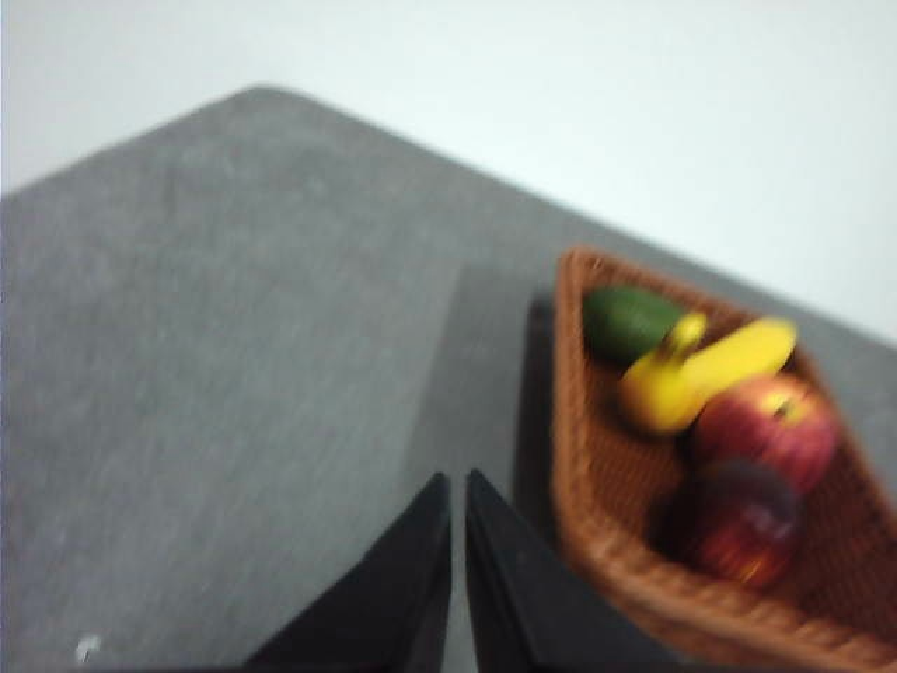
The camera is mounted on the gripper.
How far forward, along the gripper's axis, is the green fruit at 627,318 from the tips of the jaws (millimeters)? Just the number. 301
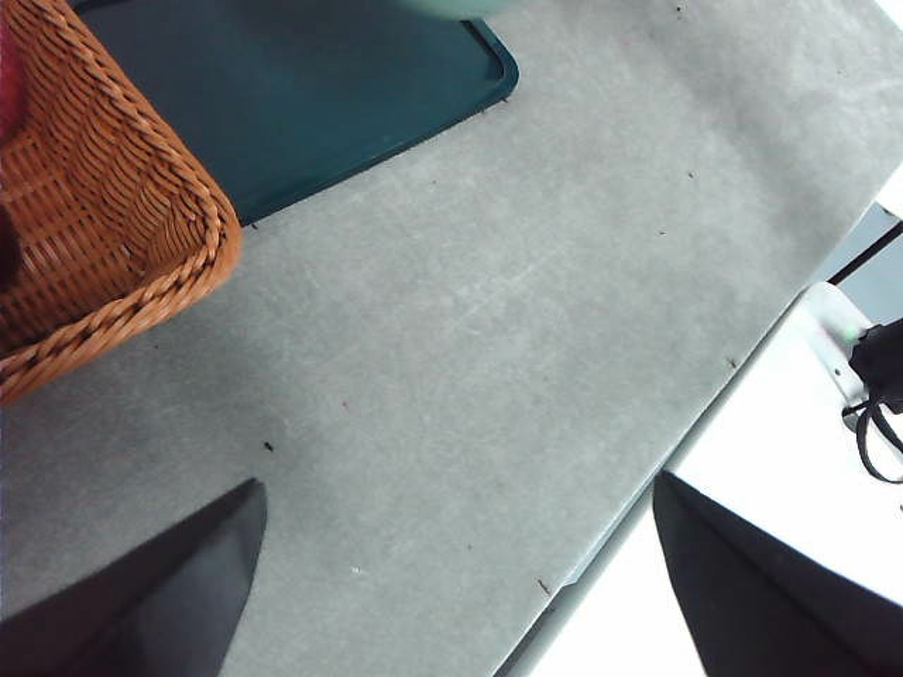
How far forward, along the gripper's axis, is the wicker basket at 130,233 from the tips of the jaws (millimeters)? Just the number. 194
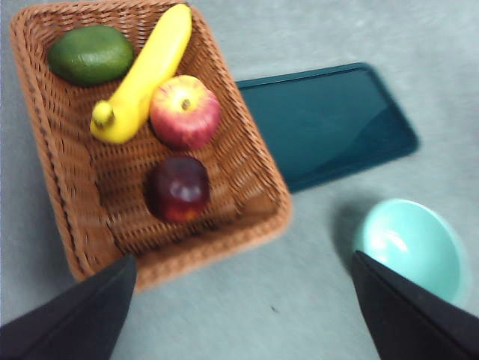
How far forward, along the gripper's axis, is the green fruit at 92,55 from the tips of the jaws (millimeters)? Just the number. 255
